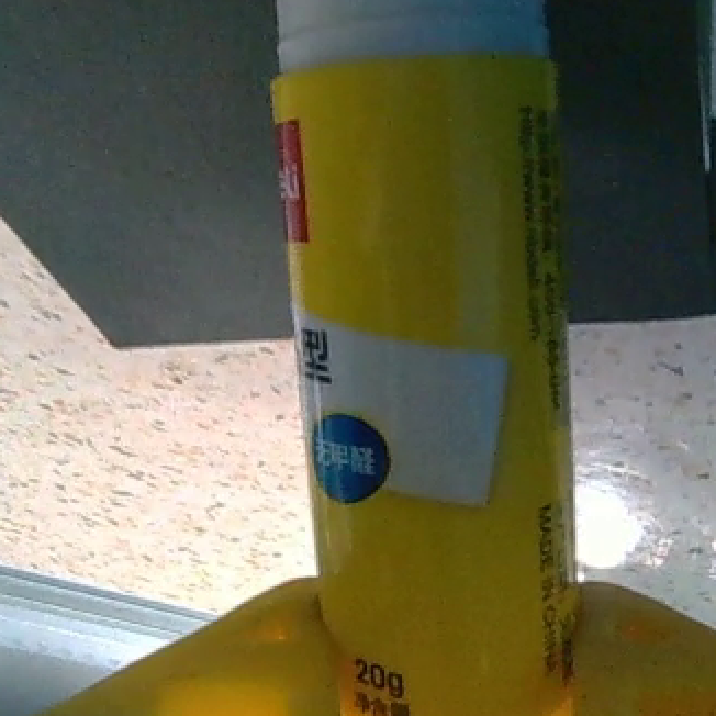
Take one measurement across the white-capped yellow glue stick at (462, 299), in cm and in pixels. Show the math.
True size ≈ 2.3 cm
Opposite edges: (295, 311), (563, 293)
Apparent size = sqrt((563 - 295)^2 + (311 - 293)^2) = 269 px
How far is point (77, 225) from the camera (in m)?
0.134
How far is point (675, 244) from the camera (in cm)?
11.9
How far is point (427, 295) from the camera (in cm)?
6.9
